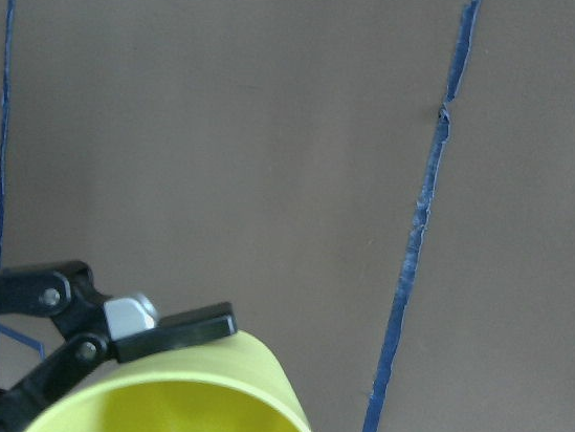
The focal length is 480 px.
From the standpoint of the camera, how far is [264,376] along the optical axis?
15.9 cm

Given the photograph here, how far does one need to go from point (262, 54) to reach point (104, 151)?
168 mm

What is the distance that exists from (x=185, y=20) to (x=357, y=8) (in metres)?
0.134

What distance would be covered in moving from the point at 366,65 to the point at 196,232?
183 millimetres

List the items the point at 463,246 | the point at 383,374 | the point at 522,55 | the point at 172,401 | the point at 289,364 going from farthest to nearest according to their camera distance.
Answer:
1. the point at 289,364
2. the point at 383,374
3. the point at 463,246
4. the point at 522,55
5. the point at 172,401

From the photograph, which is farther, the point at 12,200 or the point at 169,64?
the point at 12,200

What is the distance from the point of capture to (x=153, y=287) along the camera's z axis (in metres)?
0.416

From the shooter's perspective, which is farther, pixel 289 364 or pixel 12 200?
pixel 12 200

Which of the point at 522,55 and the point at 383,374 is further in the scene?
the point at 383,374

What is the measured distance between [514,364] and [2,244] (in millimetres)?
471

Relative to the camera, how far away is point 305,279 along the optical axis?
360 millimetres

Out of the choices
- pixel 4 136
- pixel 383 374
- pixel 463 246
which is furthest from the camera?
pixel 4 136

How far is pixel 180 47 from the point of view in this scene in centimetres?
37.3

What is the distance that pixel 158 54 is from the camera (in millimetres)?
381

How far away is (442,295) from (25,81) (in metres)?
0.406

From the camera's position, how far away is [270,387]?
15.3cm

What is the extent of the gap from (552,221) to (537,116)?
0.063 metres

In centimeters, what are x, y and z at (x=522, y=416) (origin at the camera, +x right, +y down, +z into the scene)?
(15.0, 12.8, 31.5)

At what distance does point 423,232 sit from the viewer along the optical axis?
12.69 inches

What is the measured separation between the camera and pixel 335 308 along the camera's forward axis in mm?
354

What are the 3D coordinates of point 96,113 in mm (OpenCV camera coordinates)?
(-165, -89, 414)

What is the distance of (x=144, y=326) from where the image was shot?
0.162 meters

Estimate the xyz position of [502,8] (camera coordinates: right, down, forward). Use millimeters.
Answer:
(126, -122, 287)
